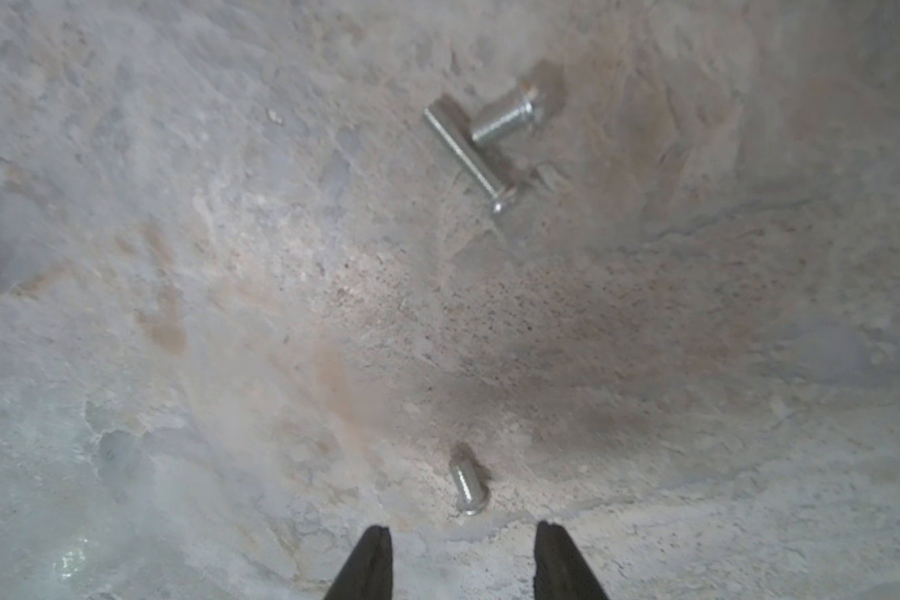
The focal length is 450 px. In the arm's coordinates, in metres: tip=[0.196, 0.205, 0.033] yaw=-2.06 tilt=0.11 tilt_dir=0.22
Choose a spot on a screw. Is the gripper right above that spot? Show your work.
Screw: at (444, 115)
Where the gripper would land: (471, 472)
Gap right in the image ≈ -0.005 m
Gap up in the image ≈ 0.078 m
Image right, in the arm's axes = (cos(yaw), sin(yaw)) = (cos(-2.06), sin(-2.06)) = (-0.470, -0.883)
Image up, in the arm's axes = (-sin(yaw), cos(yaw)) = (0.883, -0.470)
Move = gap right · image right + gap up · image up = -0.005 · (-0.470, -0.883) + 0.078 · (0.883, -0.470) = (0.071, -0.032) m
Target = tip + move = (0.196, 0.205) + (0.071, -0.032) = (0.267, 0.173) m
Length of the move = √(0.071² + (-0.032)²) = 0.078 m
Lined up (within 0.02 m)? 0.078 ≥ 0.02, so no
